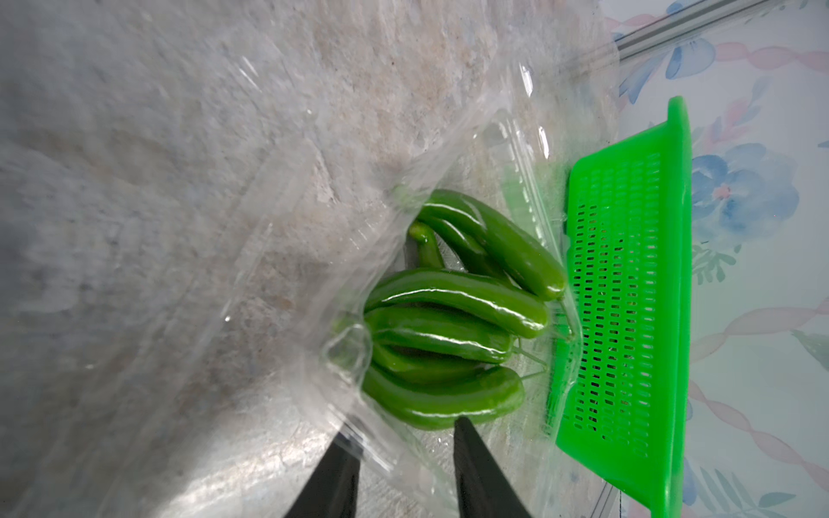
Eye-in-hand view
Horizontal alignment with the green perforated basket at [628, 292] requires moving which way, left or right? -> right
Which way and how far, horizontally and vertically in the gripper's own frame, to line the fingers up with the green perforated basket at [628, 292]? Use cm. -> right by 19.2, then down by 4.7
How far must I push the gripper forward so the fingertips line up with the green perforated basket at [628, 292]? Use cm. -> 15.3
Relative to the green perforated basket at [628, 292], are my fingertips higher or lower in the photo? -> lower
